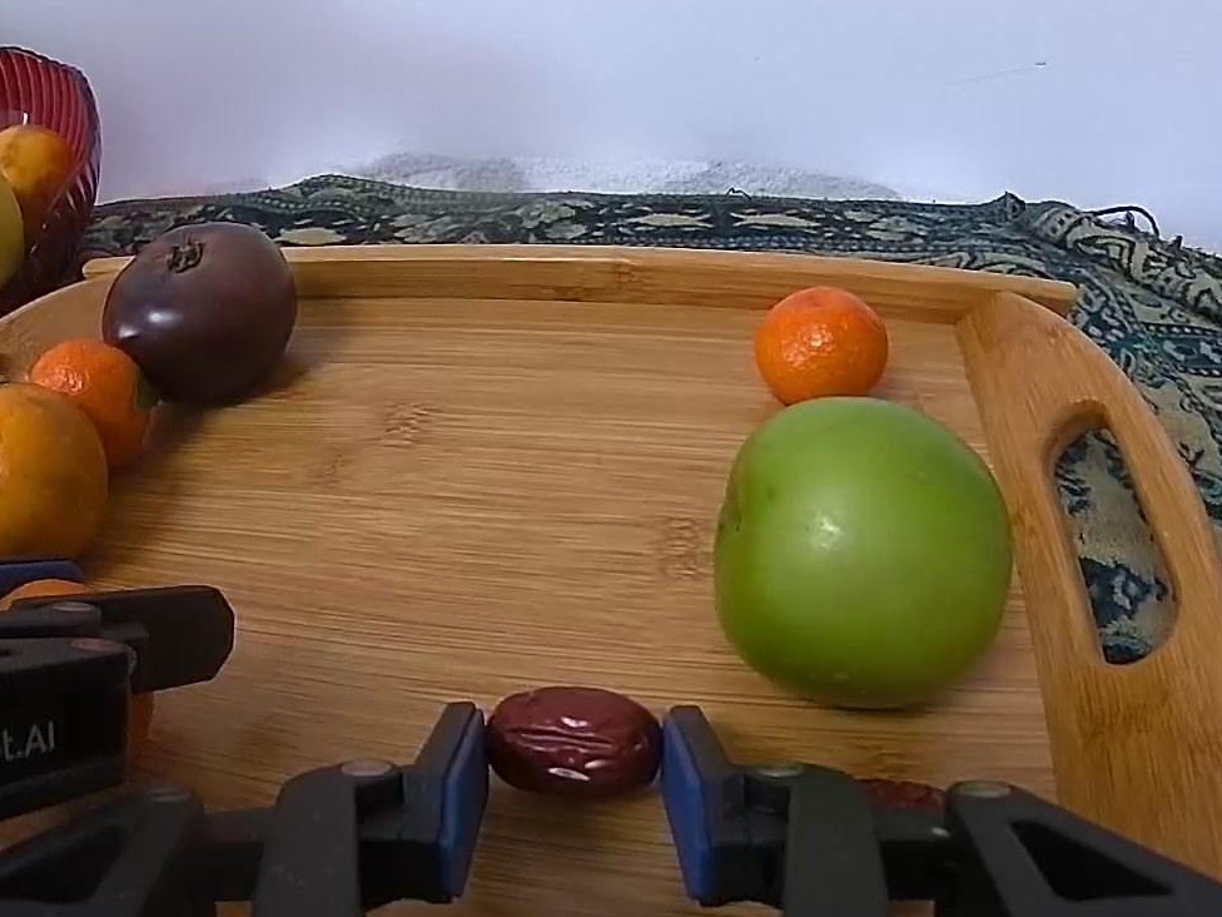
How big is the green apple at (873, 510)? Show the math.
True span ≈ 5.5 cm
Edges: (832, 703), (897, 404)
Span in the image = √((897 - 832)² + (703 - 404)²) = 306 px
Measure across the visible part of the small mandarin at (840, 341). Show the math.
True span ≈ 3.7 cm
Edges: (754, 352), (887, 335)
Span in the image = √((887 - 754)² + (352 - 335)²) = 134 px
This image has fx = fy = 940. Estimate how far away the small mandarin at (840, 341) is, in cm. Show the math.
Distance from the camera = focal length · true span / span in the image = 940 · 3.7 / 134 = 26.0 cm
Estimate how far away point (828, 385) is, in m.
0.24
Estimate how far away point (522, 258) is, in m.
0.31
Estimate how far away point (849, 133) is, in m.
0.46
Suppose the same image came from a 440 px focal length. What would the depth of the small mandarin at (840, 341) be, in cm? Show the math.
Distance from the camera = focal length · true span / span in the image = 440 · 3.7 / 134 = 12.1 cm
